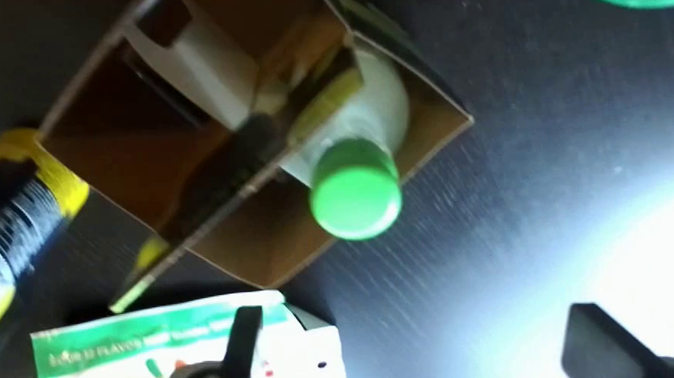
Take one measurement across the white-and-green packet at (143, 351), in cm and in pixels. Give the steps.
Physical size ≈ 22.1 cm
Opposite edges: (32, 346), (342, 361)
Apparent size = √((342 - 32)² + (361 - 346)²) = 310 px
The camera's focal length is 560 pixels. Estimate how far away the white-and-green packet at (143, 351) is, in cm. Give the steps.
Distance from the camera = focal length × physical size / apparent size = 560 × 22.1 / 310 = 39.9 cm
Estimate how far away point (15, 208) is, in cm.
26.2
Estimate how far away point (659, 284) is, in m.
0.393
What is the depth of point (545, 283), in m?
0.392
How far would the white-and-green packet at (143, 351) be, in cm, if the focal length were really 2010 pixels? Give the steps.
Distance from the camera = focal length × physical size / apparent size = 2010 × 22.1 / 310 = 143.3 cm
